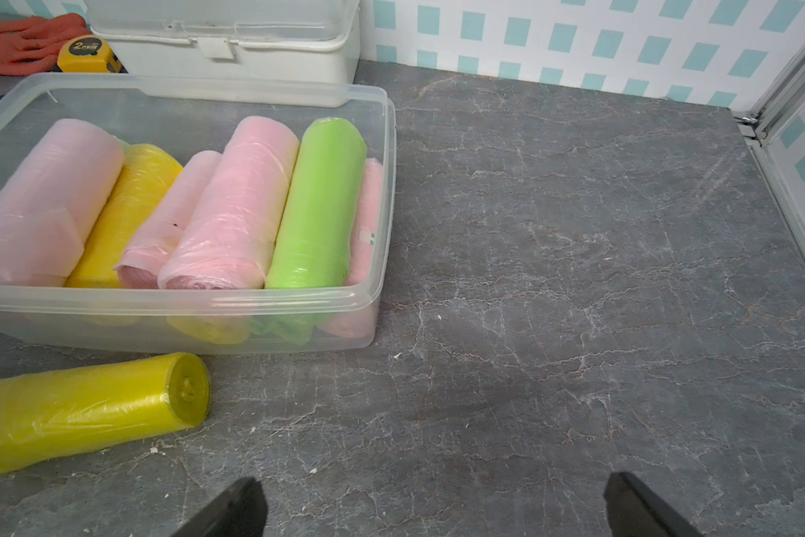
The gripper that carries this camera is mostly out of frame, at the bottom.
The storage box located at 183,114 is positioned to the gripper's left.
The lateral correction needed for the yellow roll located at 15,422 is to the left.
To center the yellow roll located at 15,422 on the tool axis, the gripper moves 245 mm left and 62 mm down.
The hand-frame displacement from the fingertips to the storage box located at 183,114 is 229 mm left, 89 mm up and 292 mm forward.
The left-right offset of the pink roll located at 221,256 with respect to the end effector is 128 mm left.
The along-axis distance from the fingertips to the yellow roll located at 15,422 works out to 90 mm.
